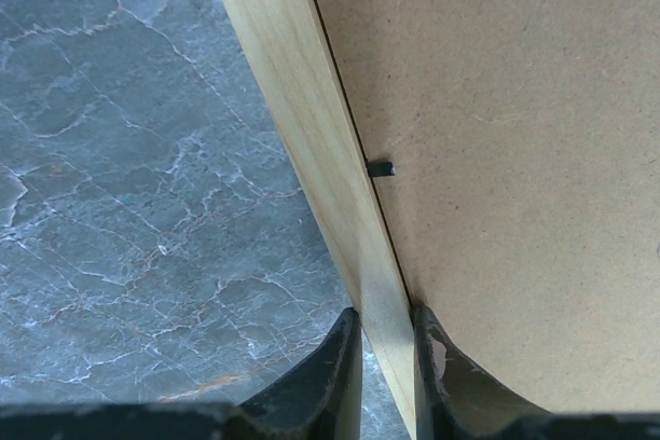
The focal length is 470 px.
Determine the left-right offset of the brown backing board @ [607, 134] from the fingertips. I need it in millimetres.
With respect to the gripper tips, the lateral displacement of the brown backing board @ [607, 134] is 56 mm right.
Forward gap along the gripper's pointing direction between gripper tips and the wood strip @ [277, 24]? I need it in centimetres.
Projected onto the approach axis, the distance from the fingertips to the wood strip @ [277, 24] comes to 1.8 cm.
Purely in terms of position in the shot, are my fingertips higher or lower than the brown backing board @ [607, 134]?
The fingertips are lower in the shot.
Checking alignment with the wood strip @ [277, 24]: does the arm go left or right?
With the gripper as reference, the wood strip @ [277, 24] sits to the left.
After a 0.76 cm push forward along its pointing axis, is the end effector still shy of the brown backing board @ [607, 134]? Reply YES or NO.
YES
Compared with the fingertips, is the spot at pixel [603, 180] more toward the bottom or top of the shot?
The spot at pixel [603, 180] is nearer the top of the shot than the fingertips.
